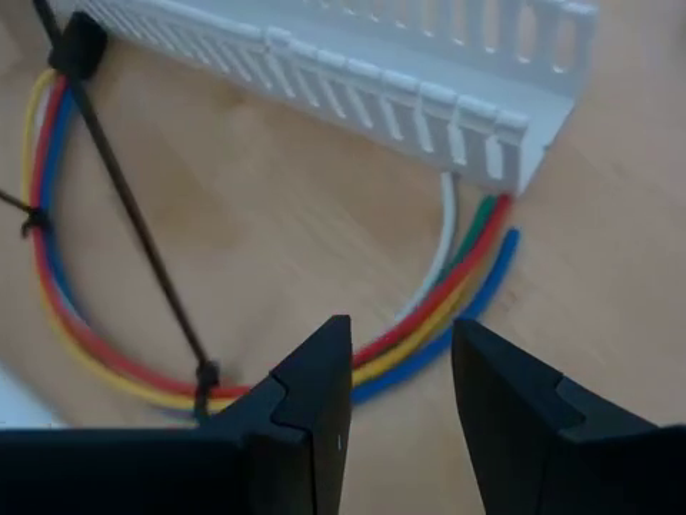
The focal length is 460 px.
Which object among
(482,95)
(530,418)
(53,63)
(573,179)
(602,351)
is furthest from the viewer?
(53,63)

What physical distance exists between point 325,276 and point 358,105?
2.81 inches

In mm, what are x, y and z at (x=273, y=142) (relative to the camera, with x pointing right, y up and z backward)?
(-33, 55, -224)

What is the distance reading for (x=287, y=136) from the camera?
223 mm

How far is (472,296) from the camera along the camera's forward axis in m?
0.170

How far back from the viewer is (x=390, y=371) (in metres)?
0.168

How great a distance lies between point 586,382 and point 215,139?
0.643 ft

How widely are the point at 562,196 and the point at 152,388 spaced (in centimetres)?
18.1

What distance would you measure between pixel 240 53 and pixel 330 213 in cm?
8.5

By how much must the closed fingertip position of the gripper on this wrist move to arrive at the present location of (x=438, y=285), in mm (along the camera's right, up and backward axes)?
(23, 8, -66)

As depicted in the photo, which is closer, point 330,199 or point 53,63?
point 330,199

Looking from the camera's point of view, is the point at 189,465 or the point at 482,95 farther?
the point at 482,95

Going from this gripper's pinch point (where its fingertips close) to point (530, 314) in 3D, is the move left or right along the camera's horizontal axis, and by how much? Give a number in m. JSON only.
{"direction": "right", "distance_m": 0.054}

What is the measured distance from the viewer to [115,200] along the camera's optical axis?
9.50 inches

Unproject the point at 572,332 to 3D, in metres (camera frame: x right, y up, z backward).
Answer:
(0.078, -0.026, -0.156)

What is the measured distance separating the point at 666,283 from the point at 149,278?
209 millimetres

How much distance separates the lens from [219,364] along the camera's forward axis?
0.626 feet

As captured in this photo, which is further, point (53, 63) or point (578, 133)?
point (53, 63)

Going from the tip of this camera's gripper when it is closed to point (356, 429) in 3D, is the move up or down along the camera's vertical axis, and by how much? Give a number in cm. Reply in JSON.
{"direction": "down", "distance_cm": 4.3}

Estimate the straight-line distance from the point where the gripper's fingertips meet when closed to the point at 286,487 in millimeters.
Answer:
62

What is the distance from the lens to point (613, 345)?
0.151 meters

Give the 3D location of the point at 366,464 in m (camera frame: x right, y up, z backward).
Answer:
(0.008, -0.072, -0.161)

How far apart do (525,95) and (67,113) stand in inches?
10.00

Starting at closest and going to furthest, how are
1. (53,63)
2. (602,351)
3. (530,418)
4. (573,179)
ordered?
(530,418), (602,351), (573,179), (53,63)

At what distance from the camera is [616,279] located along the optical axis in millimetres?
158

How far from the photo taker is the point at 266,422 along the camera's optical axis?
0.061 m

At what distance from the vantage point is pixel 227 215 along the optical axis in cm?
21.7
